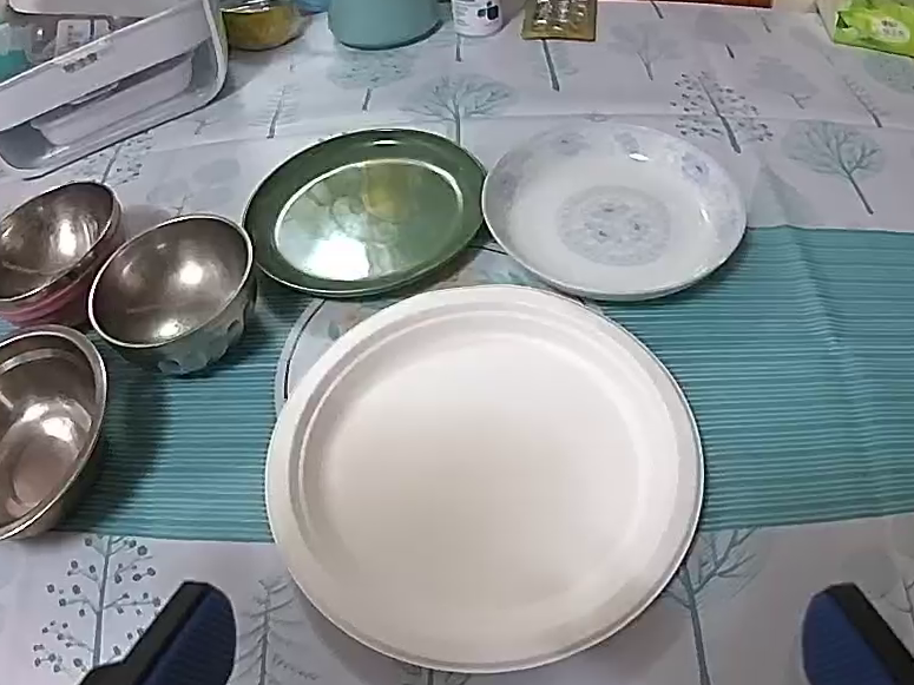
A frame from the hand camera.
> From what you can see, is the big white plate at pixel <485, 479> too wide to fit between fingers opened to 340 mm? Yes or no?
no
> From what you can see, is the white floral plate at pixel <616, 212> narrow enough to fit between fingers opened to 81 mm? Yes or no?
no
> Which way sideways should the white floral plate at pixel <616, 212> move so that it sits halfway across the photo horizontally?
left
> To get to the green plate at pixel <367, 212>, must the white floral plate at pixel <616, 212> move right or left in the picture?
left
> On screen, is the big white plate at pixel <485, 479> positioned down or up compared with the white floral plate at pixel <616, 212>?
down
